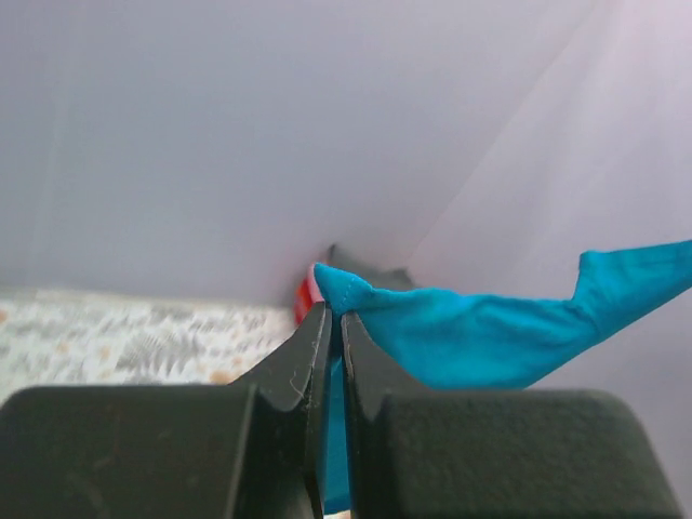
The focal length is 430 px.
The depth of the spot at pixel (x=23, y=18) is 0.492 m.
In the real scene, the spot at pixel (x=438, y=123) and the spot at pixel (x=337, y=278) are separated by 0.805 m, point to point.
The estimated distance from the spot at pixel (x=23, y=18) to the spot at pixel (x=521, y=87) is 0.878 m.
